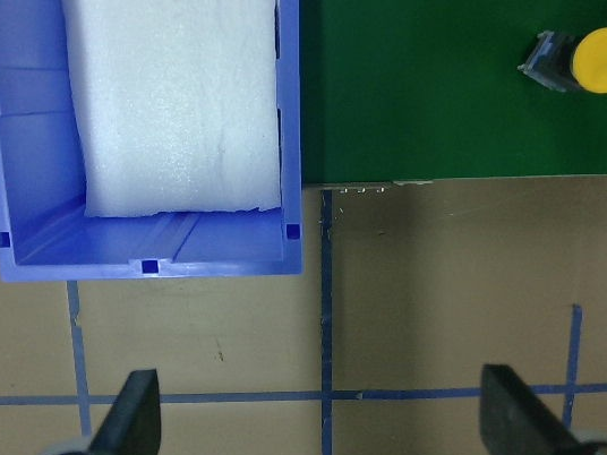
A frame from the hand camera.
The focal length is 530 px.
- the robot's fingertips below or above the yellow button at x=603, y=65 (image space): below
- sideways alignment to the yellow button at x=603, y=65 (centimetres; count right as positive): 18.7
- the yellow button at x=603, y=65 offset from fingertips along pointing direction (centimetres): 17.6
